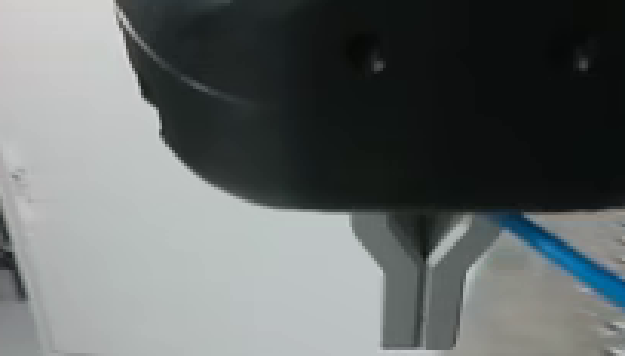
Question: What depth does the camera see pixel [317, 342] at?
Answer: 1.54 meters

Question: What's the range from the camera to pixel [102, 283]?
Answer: 1.65 meters

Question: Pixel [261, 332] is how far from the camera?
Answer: 1.57 meters

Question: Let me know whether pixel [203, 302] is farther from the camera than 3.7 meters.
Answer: no

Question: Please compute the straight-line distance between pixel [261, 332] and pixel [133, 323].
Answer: 0.25 meters

